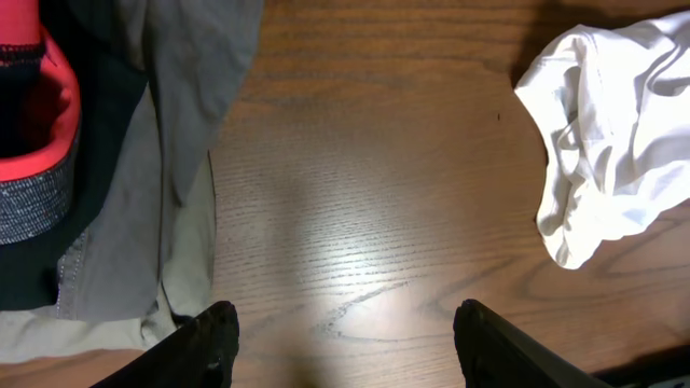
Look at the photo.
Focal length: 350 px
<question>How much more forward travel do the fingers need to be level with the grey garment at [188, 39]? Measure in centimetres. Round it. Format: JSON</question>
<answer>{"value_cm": 17}</answer>
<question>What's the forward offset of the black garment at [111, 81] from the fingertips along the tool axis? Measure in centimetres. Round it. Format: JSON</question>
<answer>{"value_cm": 10}</answer>
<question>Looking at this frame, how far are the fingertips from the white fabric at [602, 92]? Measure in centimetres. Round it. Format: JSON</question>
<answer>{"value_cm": 31}</answer>
